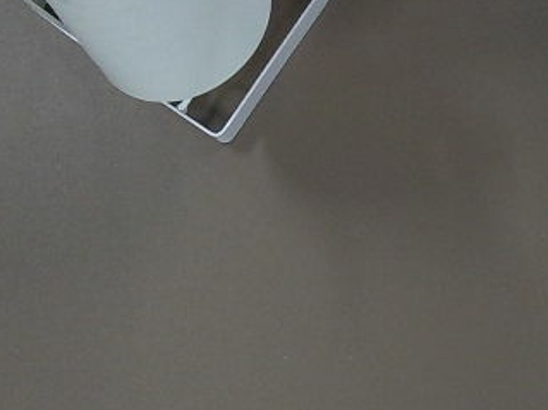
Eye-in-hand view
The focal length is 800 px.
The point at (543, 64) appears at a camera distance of 36.5 cm.
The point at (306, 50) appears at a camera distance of 39.7 cm.
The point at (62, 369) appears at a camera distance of 40.2 cm.
